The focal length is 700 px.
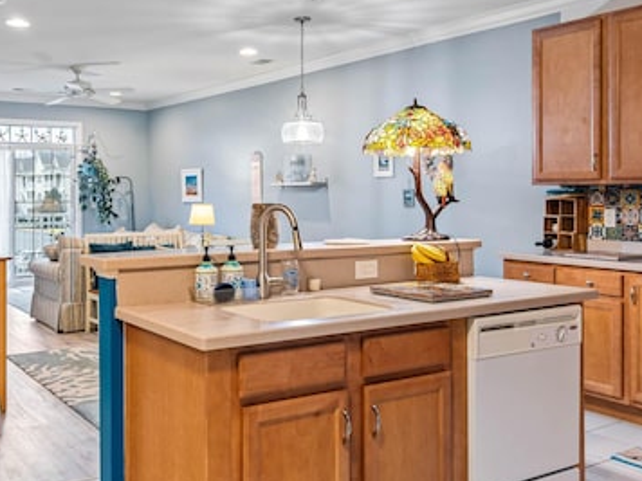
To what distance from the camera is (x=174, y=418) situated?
2.10m

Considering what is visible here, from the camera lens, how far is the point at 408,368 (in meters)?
2.44

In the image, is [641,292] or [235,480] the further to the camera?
[641,292]

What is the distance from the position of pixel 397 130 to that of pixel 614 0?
230cm

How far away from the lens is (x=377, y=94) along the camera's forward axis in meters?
6.32

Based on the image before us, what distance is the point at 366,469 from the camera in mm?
2311

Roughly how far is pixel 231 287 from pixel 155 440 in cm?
59

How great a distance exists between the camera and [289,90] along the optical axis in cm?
743

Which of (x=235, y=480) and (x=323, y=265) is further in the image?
(x=323, y=265)

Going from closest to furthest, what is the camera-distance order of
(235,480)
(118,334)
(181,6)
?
1. (235,480)
2. (118,334)
3. (181,6)

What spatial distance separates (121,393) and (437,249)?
1.44 m

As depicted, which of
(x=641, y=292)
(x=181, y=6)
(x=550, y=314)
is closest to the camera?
(x=550, y=314)

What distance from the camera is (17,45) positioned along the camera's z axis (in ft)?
19.7

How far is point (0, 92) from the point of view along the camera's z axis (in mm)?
8545

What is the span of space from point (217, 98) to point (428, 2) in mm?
4135

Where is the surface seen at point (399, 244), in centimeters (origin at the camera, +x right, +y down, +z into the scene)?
(35, 1, 323)

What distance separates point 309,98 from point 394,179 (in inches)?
59.1

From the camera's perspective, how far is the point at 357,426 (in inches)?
90.0

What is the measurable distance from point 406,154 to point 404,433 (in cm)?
137

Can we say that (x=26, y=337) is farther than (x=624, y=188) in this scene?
Yes

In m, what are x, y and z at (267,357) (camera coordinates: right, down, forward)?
(-0.16, 0.34, 2.06)

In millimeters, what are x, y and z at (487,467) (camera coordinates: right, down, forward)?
(593, 820, 2651)

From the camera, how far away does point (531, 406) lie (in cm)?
279
